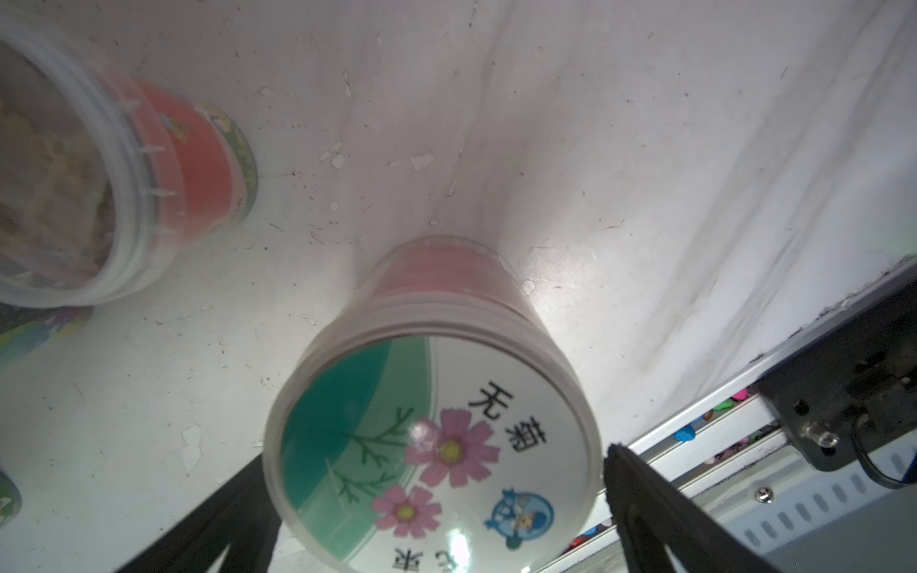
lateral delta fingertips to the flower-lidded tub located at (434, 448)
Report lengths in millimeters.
4 millimetres left

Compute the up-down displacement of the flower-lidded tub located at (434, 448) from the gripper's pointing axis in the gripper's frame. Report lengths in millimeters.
21 millimetres up

